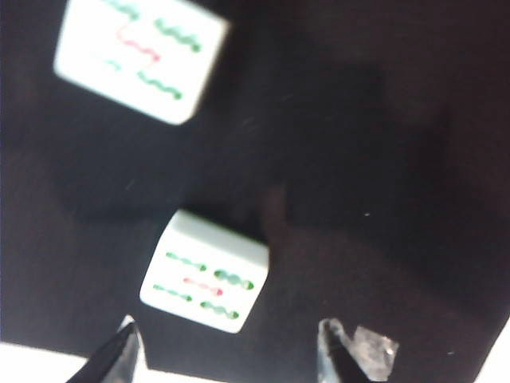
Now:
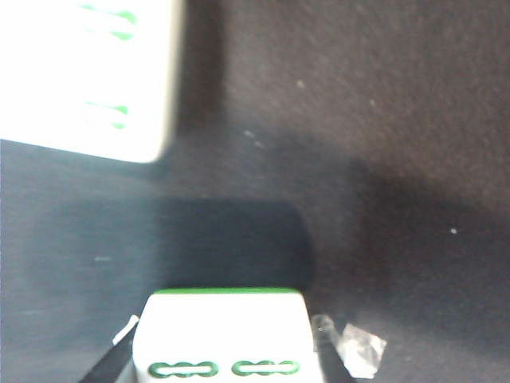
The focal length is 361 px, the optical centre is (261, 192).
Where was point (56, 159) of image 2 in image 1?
[117, 105]
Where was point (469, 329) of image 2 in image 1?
[370, 286]
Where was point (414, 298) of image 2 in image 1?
[335, 254]
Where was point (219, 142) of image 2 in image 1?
[225, 117]
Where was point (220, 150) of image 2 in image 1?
[225, 123]
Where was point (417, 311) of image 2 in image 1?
[336, 264]
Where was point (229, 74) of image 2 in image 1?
[241, 75]
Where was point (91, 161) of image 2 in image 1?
[139, 111]
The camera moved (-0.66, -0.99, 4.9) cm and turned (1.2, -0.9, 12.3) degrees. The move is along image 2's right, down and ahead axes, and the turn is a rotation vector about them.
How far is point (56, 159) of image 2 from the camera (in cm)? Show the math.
Match in image 1: (117, 105)
Lens distortion: small
With the camera's turn undone = (117, 105) rotated by (-1.2, 0.9, -12.3) degrees = (110, 145)
Disparity in x = 110 - 56 = 54 px
Pixels from centre = 110 - 261 = -151 px
Depth = (focal length * move right - pixels from centre * move ahead) / disparity = (361 * (-0.66) - (-151) * 4.9) / 54 = (-238.26 - (-739.9)) / 54 = 501.64 / 54 = 9.3 cm
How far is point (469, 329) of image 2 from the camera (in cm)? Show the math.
Match in image 1: (370, 286)
Lens distortion: small
With the camera's turn undone = (370, 286) rotated by (-1.2, 0.9, -12.3) degrees = (395, 268)
Disparity in x = 395 - 469 = -74 px
Pixels from centre = 395 - 261 = 134 px
Depth = (focal length * move right - pixels from centre * move ahead) / disparity = (361 * (-0.66) - 134 * 4.9) / (-74) = (-238.26 - 656.6) / (-74) = -894.86 / (-74) = 12.1 cm
